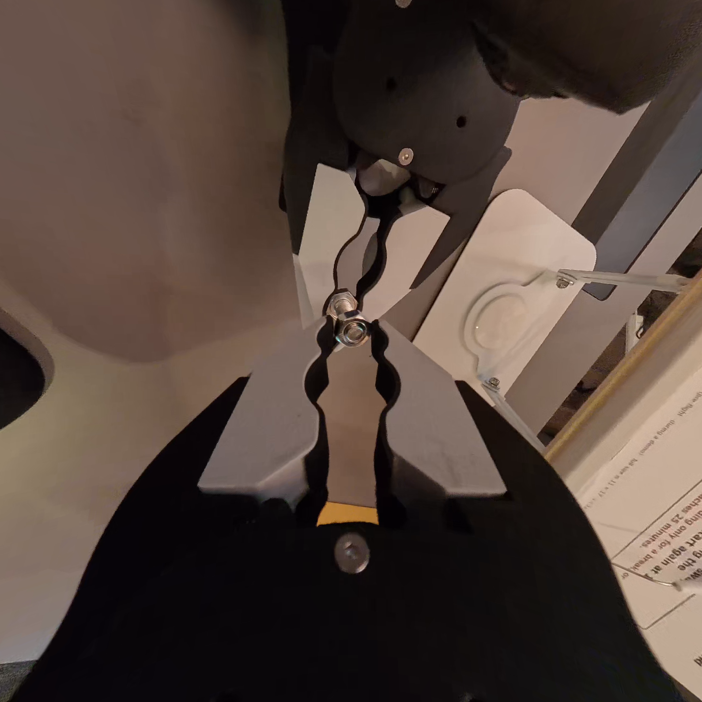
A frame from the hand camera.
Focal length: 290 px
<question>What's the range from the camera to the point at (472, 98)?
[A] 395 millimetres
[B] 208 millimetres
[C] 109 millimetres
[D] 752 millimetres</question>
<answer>C</answer>
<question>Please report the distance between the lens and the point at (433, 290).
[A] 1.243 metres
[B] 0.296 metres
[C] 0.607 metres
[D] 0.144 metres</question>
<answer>B</answer>
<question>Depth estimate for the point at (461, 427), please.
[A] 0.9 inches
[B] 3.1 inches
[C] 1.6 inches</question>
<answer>B</answer>
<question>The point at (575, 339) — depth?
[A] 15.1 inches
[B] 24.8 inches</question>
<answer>A</answer>
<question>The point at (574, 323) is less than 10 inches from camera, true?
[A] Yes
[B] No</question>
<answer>B</answer>
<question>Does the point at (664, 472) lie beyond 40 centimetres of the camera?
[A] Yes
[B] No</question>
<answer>B</answer>
